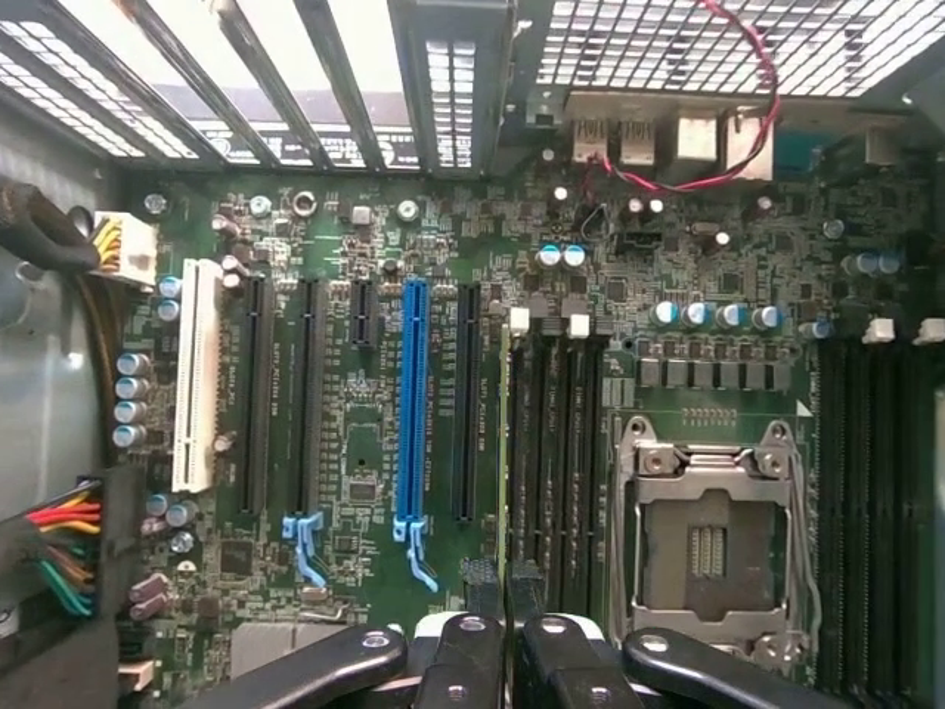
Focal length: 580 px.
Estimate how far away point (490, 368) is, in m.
0.23
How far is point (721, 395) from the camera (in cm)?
22.7
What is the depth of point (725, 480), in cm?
21.9
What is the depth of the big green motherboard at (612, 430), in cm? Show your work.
Physical size ≈ 30.4 cm
Edges: (143, 437), (921, 426)
Size in pixels = √((921 − 143)² + (437 − 426)²) = 778 px
Depth = focal length × physical size ÷ size in pixels = 580 × 30.4 ÷ 778 = 22.7 cm
